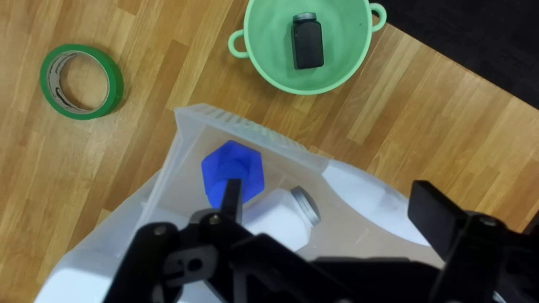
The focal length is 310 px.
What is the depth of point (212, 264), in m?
0.116
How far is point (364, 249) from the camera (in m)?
0.257
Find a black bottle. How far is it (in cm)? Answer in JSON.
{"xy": [308, 49], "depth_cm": 39.7}
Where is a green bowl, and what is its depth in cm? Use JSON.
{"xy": [345, 15], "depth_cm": 41.6}
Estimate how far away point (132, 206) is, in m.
0.235
